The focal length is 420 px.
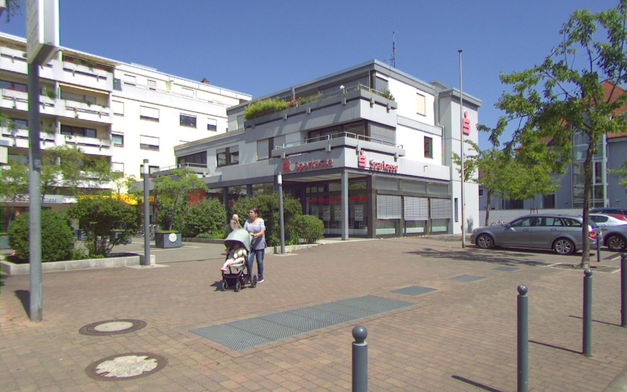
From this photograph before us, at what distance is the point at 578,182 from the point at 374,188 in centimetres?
2222

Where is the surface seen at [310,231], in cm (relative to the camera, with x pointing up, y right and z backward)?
(-151, -15, -1830)

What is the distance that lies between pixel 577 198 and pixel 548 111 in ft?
89.3

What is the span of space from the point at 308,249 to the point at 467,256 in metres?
5.98

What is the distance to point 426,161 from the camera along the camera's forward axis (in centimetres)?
2636

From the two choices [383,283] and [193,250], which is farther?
[193,250]

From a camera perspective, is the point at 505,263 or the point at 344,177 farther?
the point at 344,177

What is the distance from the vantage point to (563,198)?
122 ft

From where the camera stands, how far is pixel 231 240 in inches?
323

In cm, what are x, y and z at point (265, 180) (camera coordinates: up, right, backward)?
(86, -281, -2451)

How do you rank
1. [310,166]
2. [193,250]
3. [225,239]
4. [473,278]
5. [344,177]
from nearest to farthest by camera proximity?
1. [225,239]
2. [473,278]
3. [193,250]
4. [344,177]
5. [310,166]

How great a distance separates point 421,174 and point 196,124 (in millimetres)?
26260

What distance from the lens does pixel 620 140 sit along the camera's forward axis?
113ft

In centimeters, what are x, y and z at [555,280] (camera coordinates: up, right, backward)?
(-180, 531, -952)

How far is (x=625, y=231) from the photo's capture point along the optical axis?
17209 millimetres

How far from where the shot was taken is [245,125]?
29.0 meters

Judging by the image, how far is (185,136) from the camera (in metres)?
42.5

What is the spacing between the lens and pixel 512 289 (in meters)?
8.40

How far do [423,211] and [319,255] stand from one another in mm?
12670

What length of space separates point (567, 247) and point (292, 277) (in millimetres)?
11567

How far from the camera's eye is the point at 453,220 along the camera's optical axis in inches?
1126

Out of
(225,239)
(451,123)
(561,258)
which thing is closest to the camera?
(225,239)

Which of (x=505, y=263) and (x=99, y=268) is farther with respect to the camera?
(x=505, y=263)
